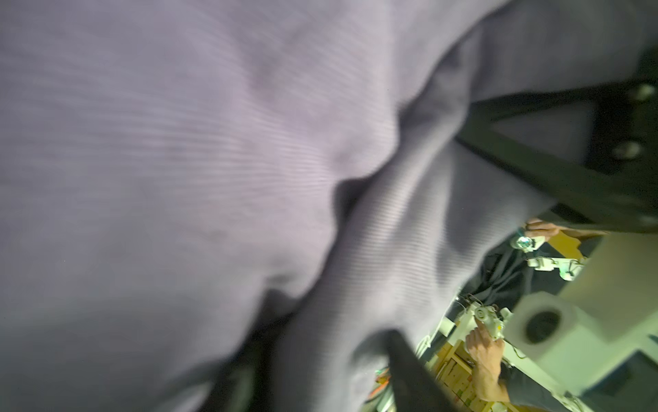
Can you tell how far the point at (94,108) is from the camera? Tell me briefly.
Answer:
The z-distance from the camera to the point at (94,108) is 3.9 centimetres.
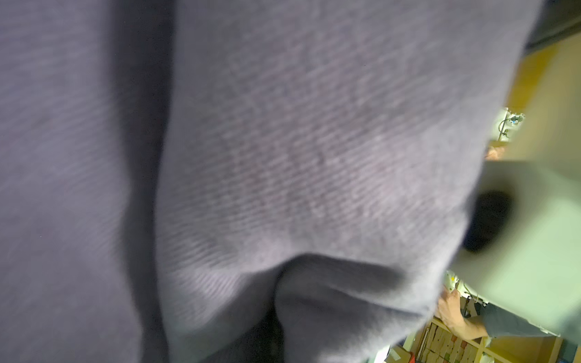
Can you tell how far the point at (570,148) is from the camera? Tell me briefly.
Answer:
The z-distance from the camera to the point at (570,148) is 5.1 centimetres.
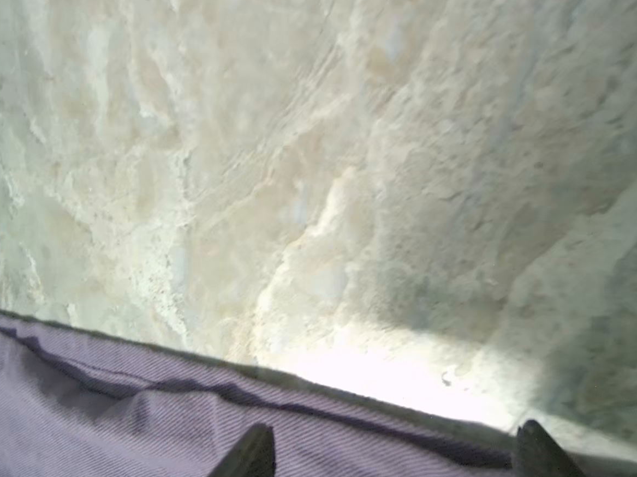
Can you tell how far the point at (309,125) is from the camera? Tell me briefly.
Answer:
The z-distance from the camera to the point at (309,125) is 12.2 centimetres.
